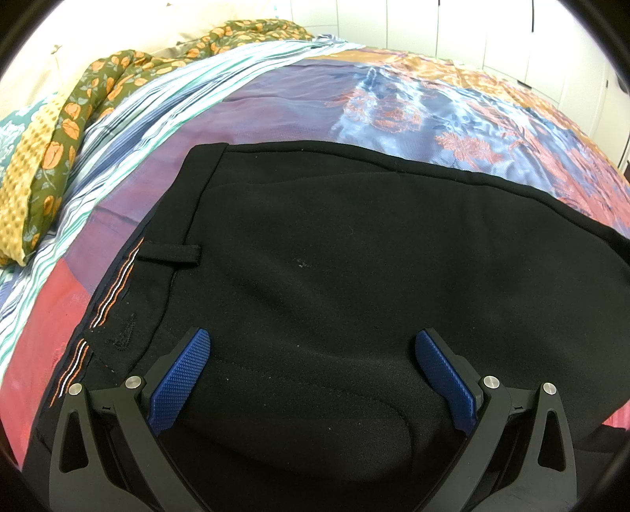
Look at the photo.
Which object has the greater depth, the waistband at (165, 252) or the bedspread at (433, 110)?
the bedspread
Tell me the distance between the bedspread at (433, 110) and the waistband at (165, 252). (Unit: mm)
327 mm
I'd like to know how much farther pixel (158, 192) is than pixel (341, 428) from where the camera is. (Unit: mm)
91 mm
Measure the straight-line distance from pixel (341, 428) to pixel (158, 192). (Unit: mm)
204 mm
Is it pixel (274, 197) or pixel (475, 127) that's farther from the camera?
pixel (475, 127)
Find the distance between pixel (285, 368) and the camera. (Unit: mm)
96 mm
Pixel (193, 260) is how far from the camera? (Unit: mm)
128 mm
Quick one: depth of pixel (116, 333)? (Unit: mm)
102 mm
